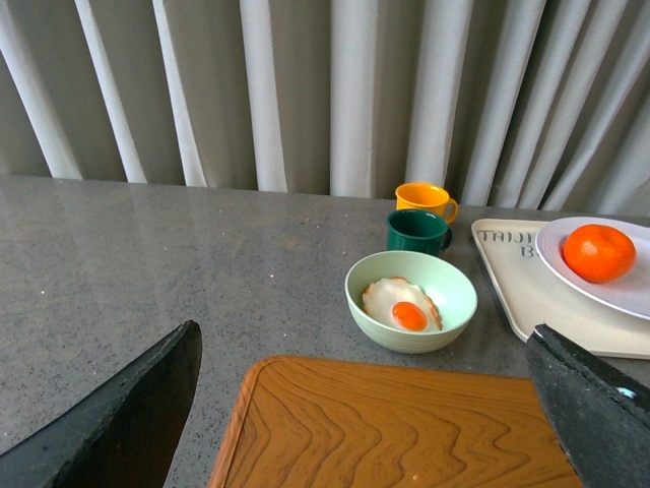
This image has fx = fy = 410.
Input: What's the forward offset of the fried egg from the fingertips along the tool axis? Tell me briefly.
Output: The approach-axis offset between the TCP and the fried egg is 26.1 cm.
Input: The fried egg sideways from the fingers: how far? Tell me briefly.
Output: Measured left/right from the fingertips, the fried egg sits 6.7 cm right.
